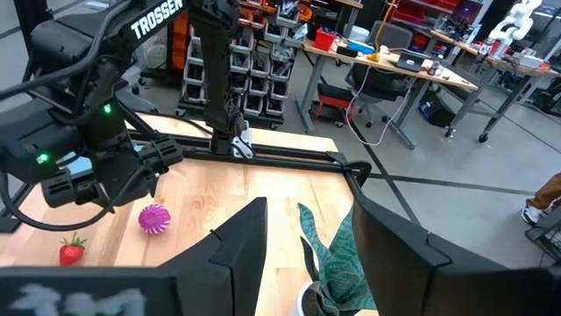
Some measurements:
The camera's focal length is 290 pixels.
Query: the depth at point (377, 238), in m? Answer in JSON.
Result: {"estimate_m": 0.08}
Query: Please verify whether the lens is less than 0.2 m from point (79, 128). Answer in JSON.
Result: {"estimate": false}
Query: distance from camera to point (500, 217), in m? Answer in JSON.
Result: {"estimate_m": 2.47}
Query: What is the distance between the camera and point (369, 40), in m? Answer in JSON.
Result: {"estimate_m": 2.88}
